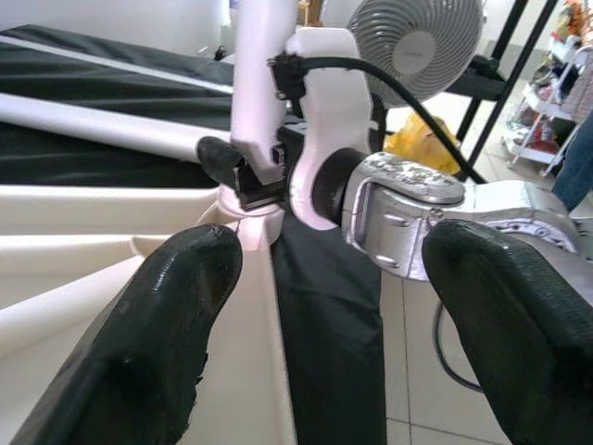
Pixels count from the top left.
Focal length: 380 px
The range from the camera to the white fan located at 417,36 is 21.5 in.
The range from the camera to the point at 478,189 is 8.6 in.
Measured in 3D, the distance from the white fan located at 417,36 to the point at 559,212 is 17.5 in.
